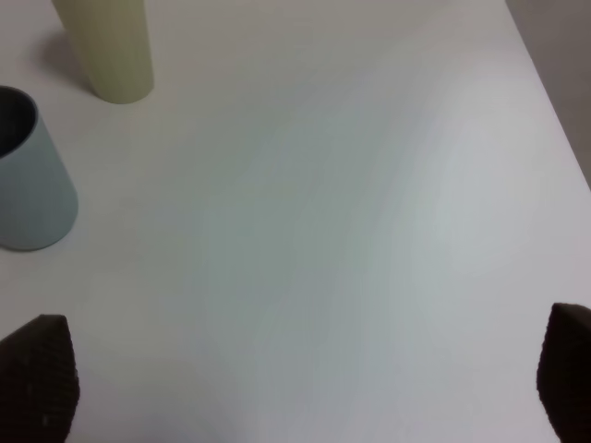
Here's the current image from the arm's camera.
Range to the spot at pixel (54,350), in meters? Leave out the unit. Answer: 0.11
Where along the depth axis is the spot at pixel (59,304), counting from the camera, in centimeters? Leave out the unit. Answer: 34
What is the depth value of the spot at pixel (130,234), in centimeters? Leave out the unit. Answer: 37
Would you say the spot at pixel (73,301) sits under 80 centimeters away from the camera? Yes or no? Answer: yes
